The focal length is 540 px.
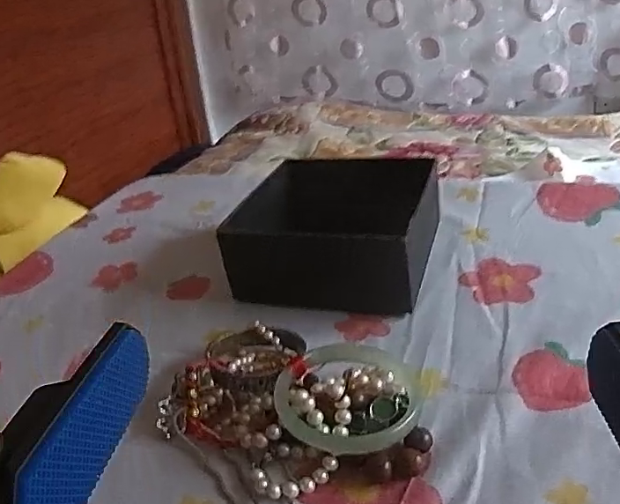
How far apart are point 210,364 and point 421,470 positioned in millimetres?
127

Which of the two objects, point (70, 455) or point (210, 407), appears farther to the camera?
point (210, 407)

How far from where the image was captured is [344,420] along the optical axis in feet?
0.794

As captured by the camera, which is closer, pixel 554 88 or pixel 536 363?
pixel 536 363

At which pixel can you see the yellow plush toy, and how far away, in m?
(2,227), 0.737 m

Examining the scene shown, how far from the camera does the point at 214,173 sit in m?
1.246

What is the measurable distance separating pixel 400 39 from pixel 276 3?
1.851 feet

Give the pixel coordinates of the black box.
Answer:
(332, 232)

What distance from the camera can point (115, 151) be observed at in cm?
123.7

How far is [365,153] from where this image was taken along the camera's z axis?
4.280 feet

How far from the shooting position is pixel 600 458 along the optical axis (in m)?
0.212

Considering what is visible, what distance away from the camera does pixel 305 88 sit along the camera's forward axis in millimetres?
2312

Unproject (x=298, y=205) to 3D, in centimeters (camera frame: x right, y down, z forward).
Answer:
(-1.0, -3.8, 45.2)

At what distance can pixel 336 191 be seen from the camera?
43.6 cm

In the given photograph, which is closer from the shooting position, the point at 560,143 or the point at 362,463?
the point at 362,463

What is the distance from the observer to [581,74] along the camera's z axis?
6.152 ft

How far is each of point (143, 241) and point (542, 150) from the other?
3.268 feet

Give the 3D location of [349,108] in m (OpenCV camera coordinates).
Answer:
(0.114, -0.423, 1.569)

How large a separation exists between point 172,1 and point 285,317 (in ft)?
4.211
